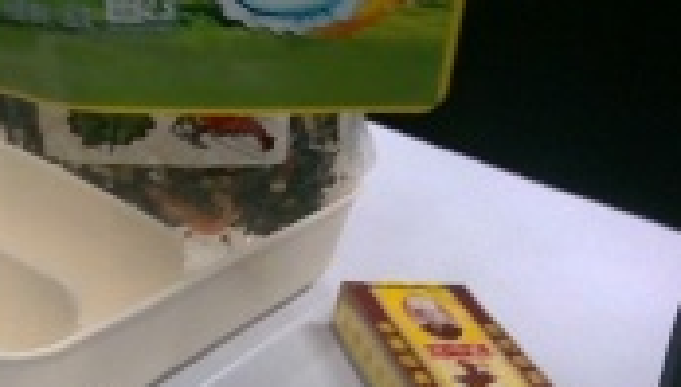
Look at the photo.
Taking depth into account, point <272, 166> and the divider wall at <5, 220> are 11 cm apart.
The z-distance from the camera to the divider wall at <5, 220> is 32 cm.
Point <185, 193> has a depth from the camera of 35 cm.
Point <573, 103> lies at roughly 79 cm from the camera.
